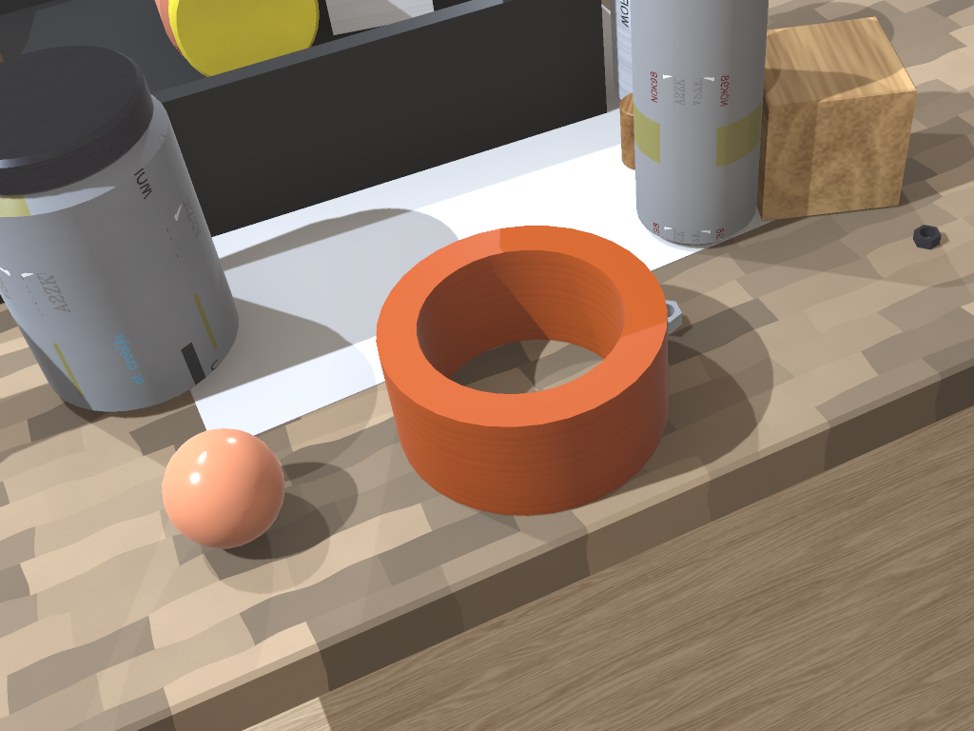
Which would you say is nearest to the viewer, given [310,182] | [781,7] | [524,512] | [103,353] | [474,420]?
[474,420]

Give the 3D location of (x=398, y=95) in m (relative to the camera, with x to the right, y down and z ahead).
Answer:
(-0.041, -0.125, 0.549)

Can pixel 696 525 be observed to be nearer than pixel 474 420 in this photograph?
No

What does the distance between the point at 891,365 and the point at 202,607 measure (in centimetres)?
27.3

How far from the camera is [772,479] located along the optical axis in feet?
1.465

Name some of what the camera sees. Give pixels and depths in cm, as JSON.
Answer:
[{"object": "block", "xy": [832, 120], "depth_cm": 48.8}, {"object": "nut", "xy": [925, 233], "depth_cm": 50.5}]

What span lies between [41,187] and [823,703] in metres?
0.846

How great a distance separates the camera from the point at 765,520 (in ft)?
3.845

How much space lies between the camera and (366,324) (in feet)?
1.663

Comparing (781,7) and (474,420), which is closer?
(474,420)

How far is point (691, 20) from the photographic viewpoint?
438mm

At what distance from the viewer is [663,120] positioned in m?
0.475

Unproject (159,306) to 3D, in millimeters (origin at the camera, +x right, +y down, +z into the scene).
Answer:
(-125, -22, 452)

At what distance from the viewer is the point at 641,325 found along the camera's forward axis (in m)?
0.418

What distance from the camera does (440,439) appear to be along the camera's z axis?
40.9 cm

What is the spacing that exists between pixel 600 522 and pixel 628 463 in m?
0.023

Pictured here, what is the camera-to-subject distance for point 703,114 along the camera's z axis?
0.466 metres

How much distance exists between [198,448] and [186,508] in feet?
0.069
